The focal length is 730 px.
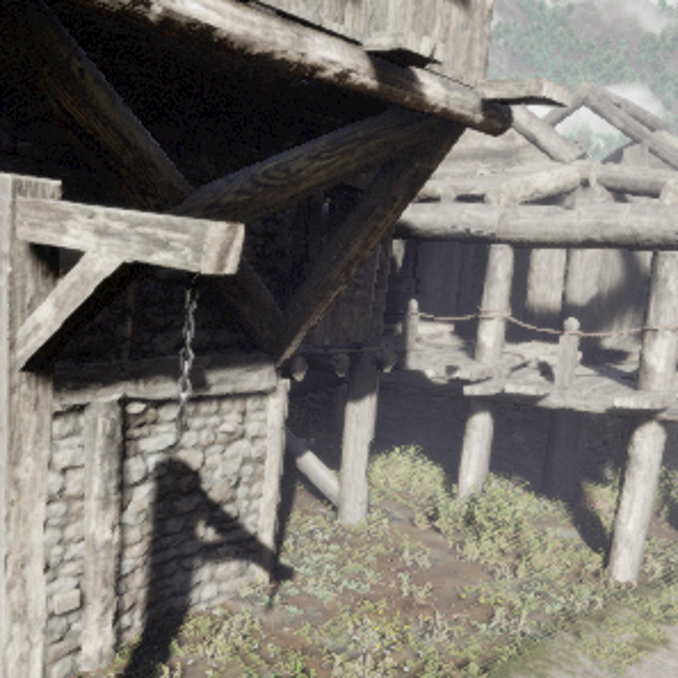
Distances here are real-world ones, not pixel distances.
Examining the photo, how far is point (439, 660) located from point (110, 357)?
473 centimetres

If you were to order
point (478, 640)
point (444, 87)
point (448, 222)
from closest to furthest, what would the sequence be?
point (444, 87) → point (478, 640) → point (448, 222)

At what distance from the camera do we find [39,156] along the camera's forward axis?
19.6ft

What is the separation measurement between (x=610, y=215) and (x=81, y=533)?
7.93 m

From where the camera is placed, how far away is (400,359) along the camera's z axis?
12.4 meters

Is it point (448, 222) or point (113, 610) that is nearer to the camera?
point (113, 610)

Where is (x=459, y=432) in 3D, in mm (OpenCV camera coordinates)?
(2250, 1882, 14251)

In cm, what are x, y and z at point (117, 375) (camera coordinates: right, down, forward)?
(-210, 37, 667)

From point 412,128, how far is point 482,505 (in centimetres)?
629

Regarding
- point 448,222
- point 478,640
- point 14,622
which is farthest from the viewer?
point 448,222

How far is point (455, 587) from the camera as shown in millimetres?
9328

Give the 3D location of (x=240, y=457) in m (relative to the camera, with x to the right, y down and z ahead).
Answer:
(-1.15, 1.39, 8.20)

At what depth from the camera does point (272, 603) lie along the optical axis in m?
8.41

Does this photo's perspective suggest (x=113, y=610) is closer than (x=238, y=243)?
No

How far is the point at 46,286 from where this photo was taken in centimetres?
355

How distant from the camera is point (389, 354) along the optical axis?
10370mm

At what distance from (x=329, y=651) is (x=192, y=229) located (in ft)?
20.4

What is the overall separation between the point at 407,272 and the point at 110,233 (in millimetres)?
12386

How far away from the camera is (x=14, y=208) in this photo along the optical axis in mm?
3348

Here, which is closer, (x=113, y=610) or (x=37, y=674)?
(x=37, y=674)

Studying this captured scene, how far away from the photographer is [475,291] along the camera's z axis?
46.9ft

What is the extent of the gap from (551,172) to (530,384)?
378cm

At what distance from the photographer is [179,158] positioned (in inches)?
278
